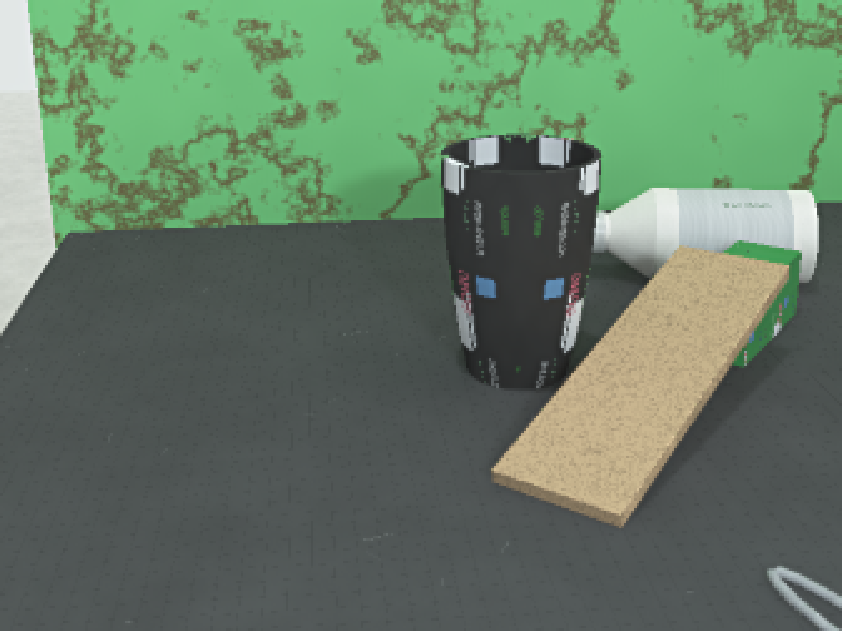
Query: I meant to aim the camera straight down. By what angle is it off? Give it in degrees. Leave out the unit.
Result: 67
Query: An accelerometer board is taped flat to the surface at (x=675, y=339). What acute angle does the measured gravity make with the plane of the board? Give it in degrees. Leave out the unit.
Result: 77
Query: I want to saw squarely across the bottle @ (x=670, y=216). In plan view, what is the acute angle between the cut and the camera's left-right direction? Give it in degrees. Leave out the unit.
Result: 84
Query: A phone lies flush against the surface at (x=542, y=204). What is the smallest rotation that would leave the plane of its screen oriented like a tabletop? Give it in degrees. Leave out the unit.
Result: 88
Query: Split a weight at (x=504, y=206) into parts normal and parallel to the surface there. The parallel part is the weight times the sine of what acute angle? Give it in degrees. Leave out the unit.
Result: 88
